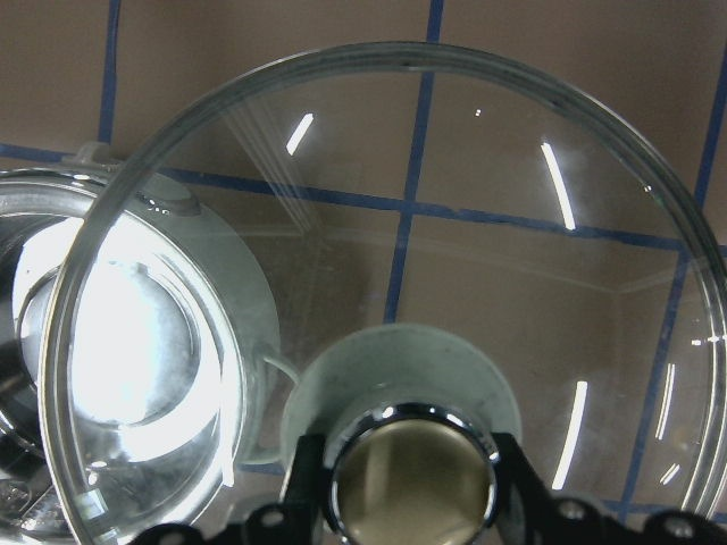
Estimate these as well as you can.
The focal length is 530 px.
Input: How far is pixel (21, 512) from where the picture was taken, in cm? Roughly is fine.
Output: 34 cm
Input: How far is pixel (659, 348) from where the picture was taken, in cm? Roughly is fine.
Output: 45 cm
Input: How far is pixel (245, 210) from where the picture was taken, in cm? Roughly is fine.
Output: 42 cm
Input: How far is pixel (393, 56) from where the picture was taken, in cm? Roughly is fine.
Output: 17 cm
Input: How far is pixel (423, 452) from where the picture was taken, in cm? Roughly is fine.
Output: 13 cm
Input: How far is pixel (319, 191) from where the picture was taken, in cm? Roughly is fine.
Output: 42 cm
